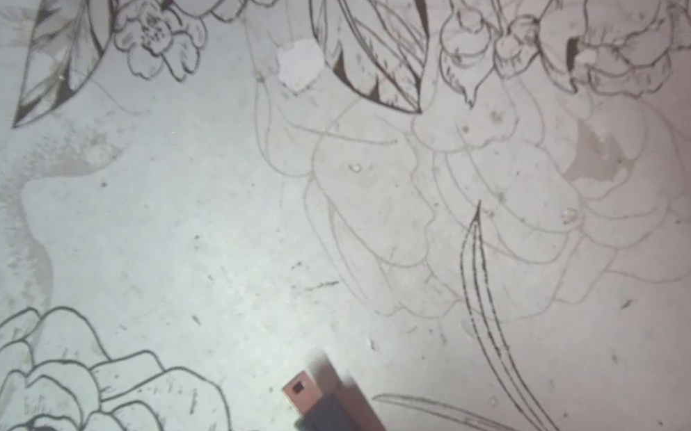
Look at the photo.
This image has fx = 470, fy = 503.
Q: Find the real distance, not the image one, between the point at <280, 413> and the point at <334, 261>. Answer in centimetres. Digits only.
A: 3.7
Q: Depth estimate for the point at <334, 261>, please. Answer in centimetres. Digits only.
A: 11.3
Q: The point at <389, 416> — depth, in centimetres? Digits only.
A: 10.6
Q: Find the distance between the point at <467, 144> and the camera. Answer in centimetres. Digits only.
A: 10.6
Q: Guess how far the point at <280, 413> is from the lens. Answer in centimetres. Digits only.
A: 11.3
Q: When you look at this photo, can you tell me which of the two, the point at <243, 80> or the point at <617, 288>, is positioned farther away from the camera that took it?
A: point at <243, 80>
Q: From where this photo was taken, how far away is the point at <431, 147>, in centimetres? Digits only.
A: 10.8
